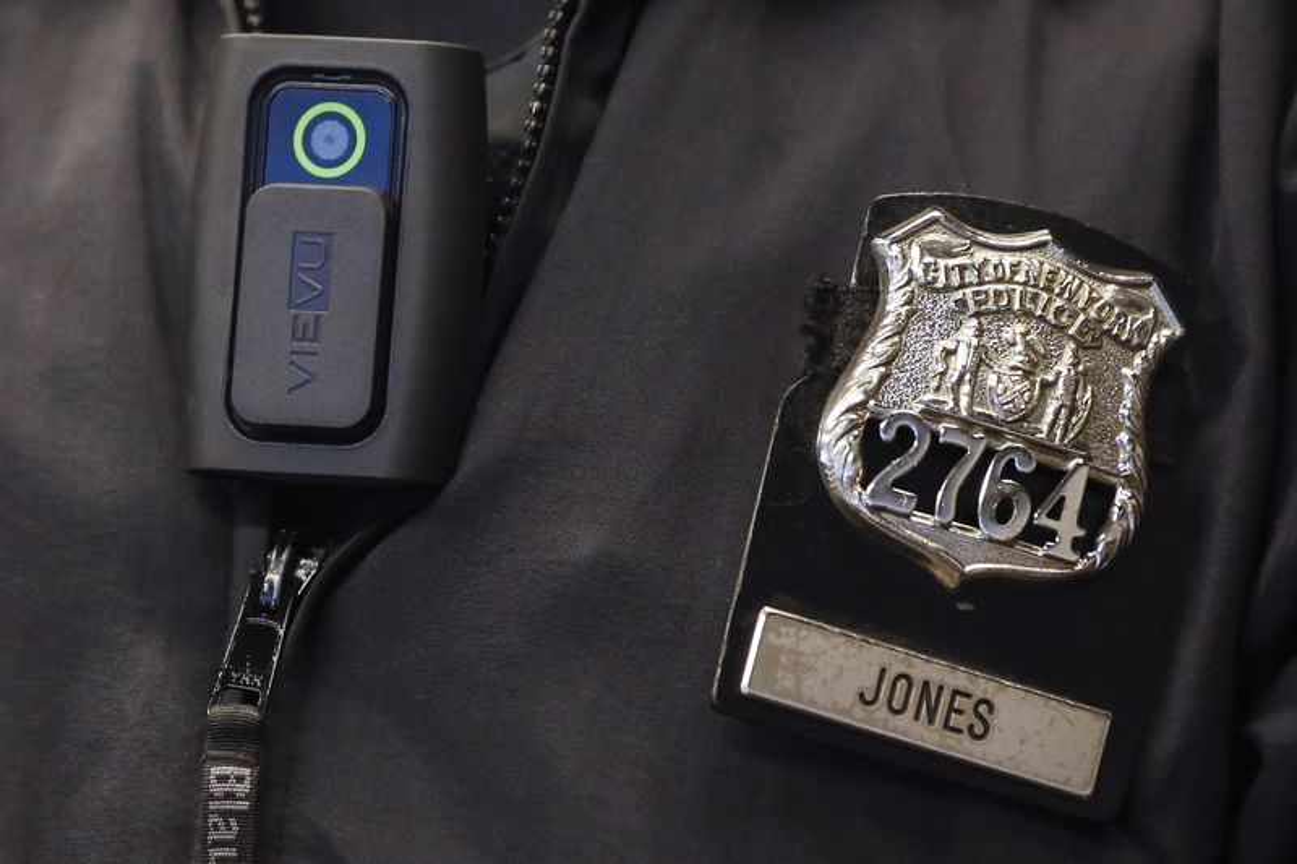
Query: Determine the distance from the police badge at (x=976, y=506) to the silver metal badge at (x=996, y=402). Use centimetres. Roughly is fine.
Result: 2 cm
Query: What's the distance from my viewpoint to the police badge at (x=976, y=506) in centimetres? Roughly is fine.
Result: 41 cm
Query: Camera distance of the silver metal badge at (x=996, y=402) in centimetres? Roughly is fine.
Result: 41 cm
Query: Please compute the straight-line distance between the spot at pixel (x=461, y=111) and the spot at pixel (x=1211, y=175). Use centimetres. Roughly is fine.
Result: 14 cm
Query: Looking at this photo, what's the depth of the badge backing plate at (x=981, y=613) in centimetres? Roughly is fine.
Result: 41 cm
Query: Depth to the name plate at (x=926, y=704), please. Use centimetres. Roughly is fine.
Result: 41 cm
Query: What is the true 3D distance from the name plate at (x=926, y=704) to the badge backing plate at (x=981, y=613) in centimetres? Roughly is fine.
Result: 2 cm
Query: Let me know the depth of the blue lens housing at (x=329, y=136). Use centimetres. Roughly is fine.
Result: 44 cm
